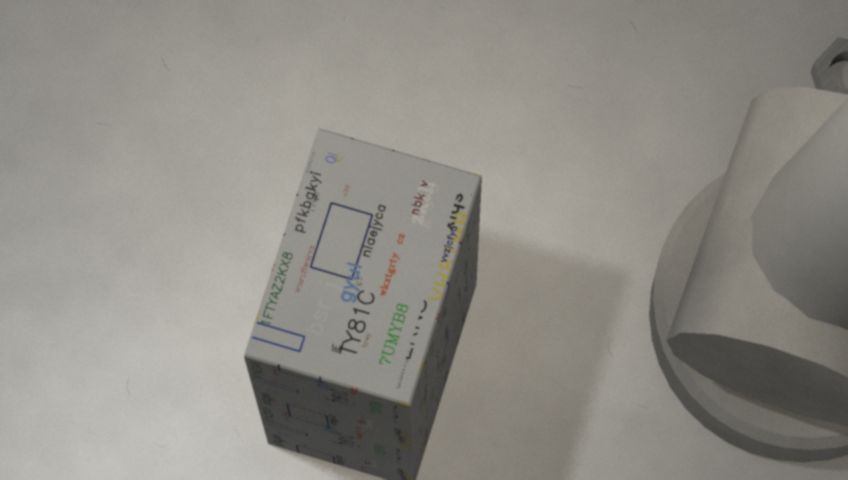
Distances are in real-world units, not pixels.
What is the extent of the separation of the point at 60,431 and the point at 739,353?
11.18 inches

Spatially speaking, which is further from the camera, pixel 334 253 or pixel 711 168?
pixel 711 168

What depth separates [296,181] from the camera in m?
1.298

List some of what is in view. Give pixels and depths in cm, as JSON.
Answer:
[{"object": "box", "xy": [365, 306], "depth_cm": 111.4}]

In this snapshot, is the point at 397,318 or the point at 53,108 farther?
the point at 53,108

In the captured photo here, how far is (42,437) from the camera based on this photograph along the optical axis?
127.2 centimetres

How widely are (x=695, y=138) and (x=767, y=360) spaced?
0.168 m

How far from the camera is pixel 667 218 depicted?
129.3cm

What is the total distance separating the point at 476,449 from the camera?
127.0cm

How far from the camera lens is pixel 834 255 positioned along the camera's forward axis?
1067mm

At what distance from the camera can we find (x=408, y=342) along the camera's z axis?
3.643 feet

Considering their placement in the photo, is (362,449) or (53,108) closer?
(362,449)

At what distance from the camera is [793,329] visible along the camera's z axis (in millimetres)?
1138

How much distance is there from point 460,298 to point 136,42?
0.646ft

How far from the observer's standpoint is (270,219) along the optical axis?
1.294 m

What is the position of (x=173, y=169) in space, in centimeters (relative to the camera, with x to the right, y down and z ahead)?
(-10.2, -2.9, 129.9)

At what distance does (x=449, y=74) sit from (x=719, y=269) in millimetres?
192

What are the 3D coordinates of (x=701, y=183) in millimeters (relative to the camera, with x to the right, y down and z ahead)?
(113, -23, 1297)
